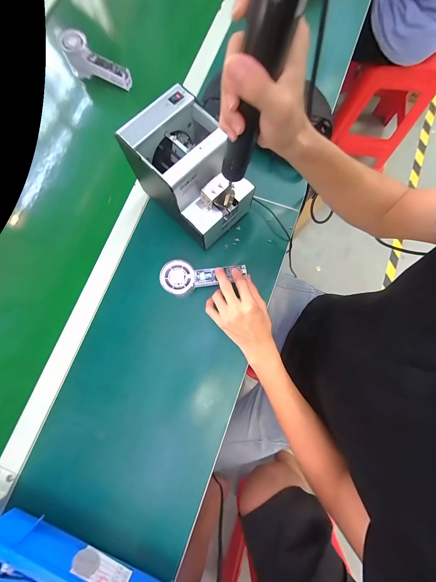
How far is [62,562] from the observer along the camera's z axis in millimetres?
309

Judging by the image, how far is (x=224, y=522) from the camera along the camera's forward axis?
1.033 metres

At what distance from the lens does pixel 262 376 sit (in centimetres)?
37.3

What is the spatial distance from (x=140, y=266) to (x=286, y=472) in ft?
2.137

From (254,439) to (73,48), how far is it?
1.002m

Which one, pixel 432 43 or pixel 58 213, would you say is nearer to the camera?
pixel 58 213

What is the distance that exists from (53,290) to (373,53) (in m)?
1.438

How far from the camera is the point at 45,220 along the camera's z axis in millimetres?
516

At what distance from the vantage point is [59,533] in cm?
34.8

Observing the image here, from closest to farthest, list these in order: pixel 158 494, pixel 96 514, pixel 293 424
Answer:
pixel 293 424
pixel 96 514
pixel 158 494

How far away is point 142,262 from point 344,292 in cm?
124.4

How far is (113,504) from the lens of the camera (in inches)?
16.10

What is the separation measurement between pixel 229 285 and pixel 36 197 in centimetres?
47.3

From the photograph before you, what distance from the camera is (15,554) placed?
0.294 metres

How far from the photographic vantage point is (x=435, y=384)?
0.187 metres

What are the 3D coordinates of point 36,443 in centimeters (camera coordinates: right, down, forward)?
(-34.8, 29.2, 42.7)

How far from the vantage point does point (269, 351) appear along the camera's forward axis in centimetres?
36.4

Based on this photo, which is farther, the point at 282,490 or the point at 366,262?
the point at 366,262

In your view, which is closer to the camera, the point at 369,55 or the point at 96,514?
the point at 96,514

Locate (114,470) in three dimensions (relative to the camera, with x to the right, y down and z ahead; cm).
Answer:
(-21.3, 36.8, 45.5)

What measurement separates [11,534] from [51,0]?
5.814 ft

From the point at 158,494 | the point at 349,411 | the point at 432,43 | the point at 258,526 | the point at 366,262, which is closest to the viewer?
the point at 349,411

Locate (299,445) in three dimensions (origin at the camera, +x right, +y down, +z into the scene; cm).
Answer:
(12.5, 23.7, 34.2)
